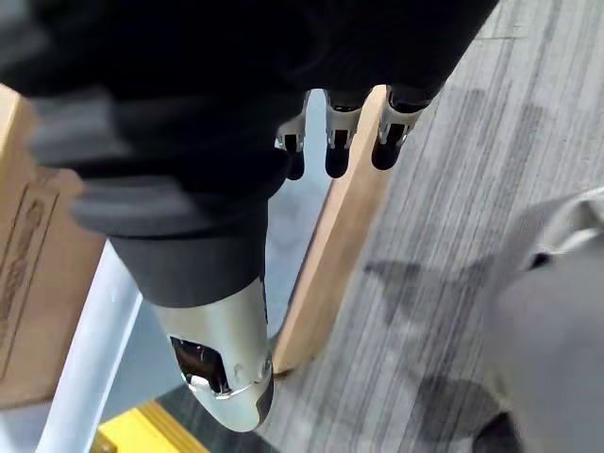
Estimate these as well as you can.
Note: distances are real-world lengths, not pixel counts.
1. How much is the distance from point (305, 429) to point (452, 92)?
76.8 cm
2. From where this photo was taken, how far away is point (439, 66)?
7.7 cm
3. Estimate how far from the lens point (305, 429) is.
61.3 cm
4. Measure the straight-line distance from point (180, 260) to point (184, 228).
0.7 cm
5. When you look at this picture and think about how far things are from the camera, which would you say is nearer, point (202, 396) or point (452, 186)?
point (202, 396)
